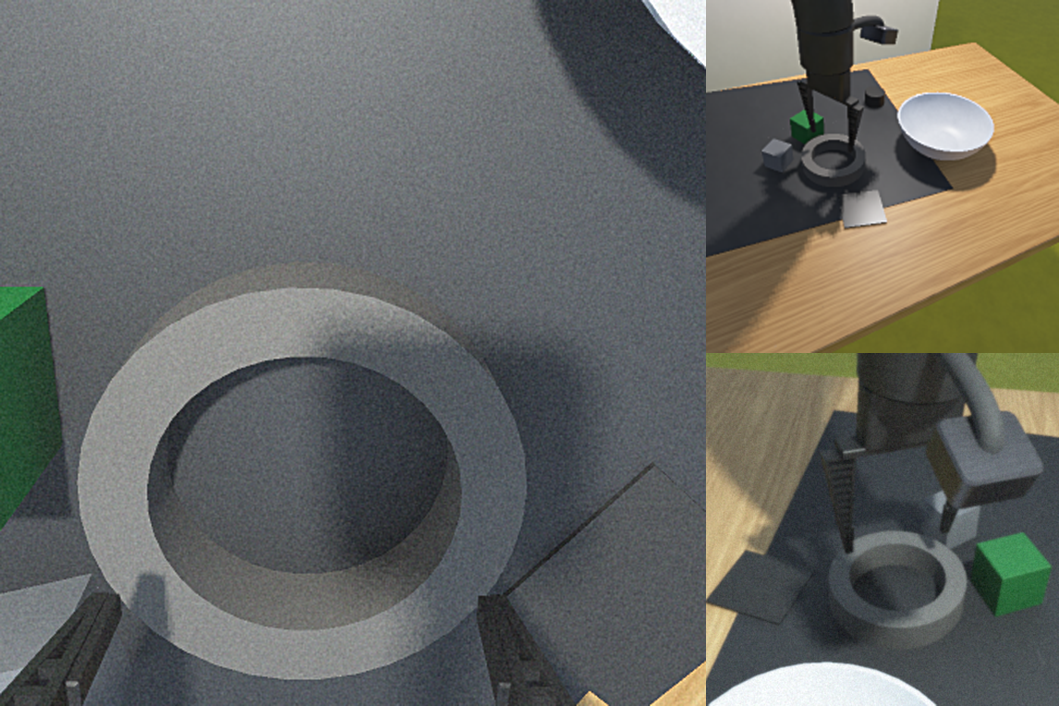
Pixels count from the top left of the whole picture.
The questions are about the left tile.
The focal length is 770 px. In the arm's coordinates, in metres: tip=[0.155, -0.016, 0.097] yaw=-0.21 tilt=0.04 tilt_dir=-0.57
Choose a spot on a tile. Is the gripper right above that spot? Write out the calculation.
Tile: pixel (643, 593)
Going straight down, the gripper lands at: (308, 471)
Error right in the image ≈ 0.099 m
Error up in the image ≈ -0.039 m
Image right, in the arm's axes = (cos(yaw), sin(yaw)) = (cos(-0.21), sin(-0.21)) = (0.978, -0.208)
Image up, in the arm's axes = (-sin(yaw), cos(yaw)) = (0.208, 0.978)
Move = error right × image right + error up × image up = 0.099 × (0.978, -0.208) + (-0.039) × (0.208, 0.978) = (0.089, -0.059) m
Goal = tip + move = (0.155, -0.016) + (0.089, -0.059) = (0.244, -0.075) m
Length of the move = √(0.089² + (-0.059)²) = 0.107 m
Lined up (within 0.02 m)? 0.107 ≥ 0.02, so no
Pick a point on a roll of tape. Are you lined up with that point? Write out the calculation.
Roll of tape: pixel (266, 602)
Going straight down, the gripper lands at: (308, 471)
Error right in the image ≈ -0.011 m
Error up in the image ≈ -0.031 m
Image right, in the arm's axes = (cos(yaw), sin(yaw)) = (cos(-0.21), sin(-0.21)) = (0.978, -0.208)
Image up, in the arm's axes = (-sin(yaw), cos(yaw)) = (0.208, 0.978)
Move = error right × image right + error up × image up = -0.011 × (0.978, -0.208) + (-0.031) × (0.208, 0.978) = (-0.017, -0.028) m
Goal = tip + move = (0.155, -0.016) + (-0.017, -0.028) = (0.138, -0.044) m
Length of the move = √((-0.017)² + (-0.028)²) = 0.033 m
Lined up (within 0.02 m)? 0.033 ≥ 0.02, so no
